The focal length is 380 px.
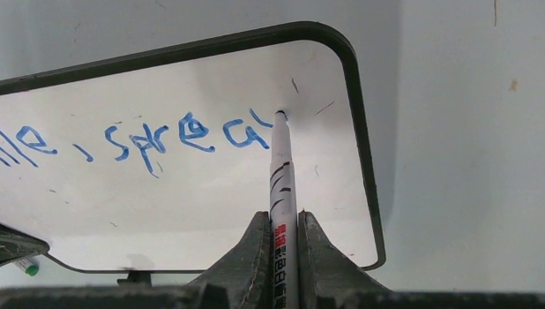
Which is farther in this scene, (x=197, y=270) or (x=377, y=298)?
(x=197, y=270)

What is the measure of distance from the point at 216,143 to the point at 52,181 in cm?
12.6

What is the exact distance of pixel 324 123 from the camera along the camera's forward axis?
0.181 meters

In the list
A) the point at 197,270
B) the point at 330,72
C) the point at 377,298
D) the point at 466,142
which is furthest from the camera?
the point at 197,270

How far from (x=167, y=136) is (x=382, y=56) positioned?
7.48 inches

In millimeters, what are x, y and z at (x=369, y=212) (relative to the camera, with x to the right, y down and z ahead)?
(62, 37, 236)

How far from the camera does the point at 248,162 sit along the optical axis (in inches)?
8.31

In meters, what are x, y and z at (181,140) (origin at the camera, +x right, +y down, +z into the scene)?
(-0.048, -0.007, 0.203)

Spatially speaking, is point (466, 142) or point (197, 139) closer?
point (197, 139)

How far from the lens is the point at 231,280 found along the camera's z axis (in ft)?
0.256

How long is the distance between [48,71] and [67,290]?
0.175 m

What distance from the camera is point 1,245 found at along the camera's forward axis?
1.017ft

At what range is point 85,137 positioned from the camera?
0.210m

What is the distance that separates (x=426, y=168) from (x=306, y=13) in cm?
16.2

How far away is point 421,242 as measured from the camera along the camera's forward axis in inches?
11.62

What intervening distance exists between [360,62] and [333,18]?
1.69 inches

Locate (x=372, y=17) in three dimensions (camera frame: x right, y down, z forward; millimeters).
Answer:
(81, -110, 309)

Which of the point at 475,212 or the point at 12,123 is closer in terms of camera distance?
the point at 12,123

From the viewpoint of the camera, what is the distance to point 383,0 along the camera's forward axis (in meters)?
0.307

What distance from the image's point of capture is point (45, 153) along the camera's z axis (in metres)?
0.227

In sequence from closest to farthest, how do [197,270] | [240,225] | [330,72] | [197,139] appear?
1. [330,72]
2. [197,139]
3. [240,225]
4. [197,270]

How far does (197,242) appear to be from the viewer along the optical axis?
295 millimetres

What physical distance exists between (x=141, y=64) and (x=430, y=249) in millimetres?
249
